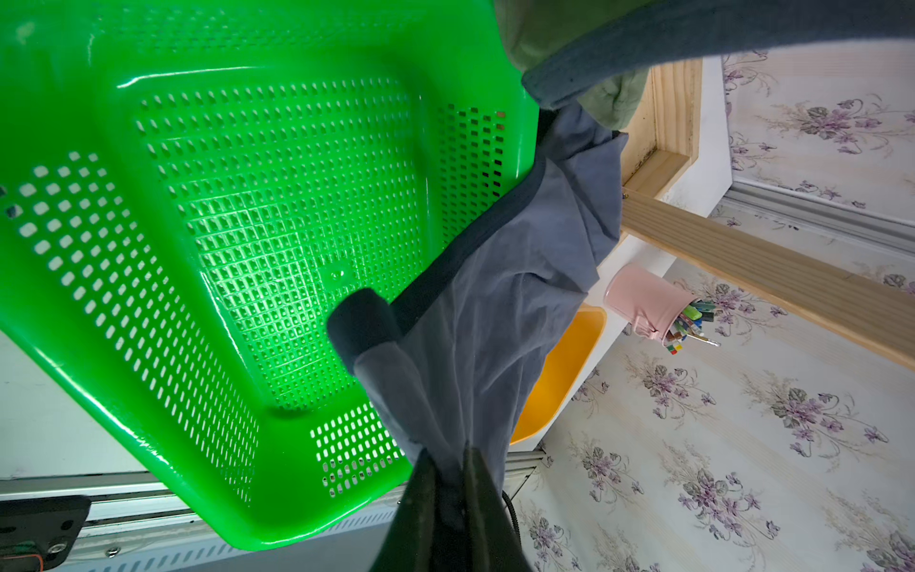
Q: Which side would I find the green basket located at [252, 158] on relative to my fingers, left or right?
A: left
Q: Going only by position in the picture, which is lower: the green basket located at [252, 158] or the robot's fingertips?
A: the robot's fingertips
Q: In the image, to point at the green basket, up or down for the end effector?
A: up
